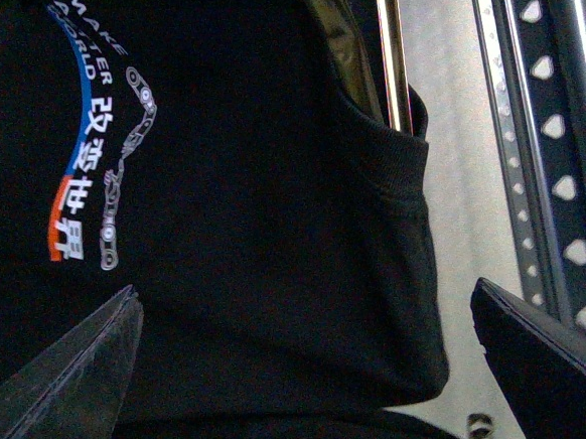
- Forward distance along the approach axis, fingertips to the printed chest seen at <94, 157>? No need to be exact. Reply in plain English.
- The remaining forward travel before the fingers are even with the printed chest seen at <94, 157> is 21 centimetres.
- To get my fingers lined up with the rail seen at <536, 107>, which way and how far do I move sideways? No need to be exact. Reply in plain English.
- In the left-right direction, the rail seen at <536, 107> is displaced from the claw by 25 centimetres to the right.
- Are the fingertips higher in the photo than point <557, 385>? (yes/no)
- Yes.
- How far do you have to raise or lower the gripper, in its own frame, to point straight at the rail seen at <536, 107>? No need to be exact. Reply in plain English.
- The gripper's vertical error to the rail seen at <536, 107>, expressed in its own frame, is 4 centimetres down.
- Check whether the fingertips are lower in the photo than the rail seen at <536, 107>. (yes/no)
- Yes.
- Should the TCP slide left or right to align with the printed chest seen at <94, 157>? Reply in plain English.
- To bring the tool in line with the printed chest seen at <94, 157>, nudge it left.
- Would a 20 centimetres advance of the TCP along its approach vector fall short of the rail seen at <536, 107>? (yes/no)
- Yes
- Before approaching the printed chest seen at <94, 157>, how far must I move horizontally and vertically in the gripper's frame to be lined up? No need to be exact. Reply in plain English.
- To line the gripper up with the printed chest seen at <94, 157> in its own frame, it should move 14 centimetres to the left and 5 centimetres down.
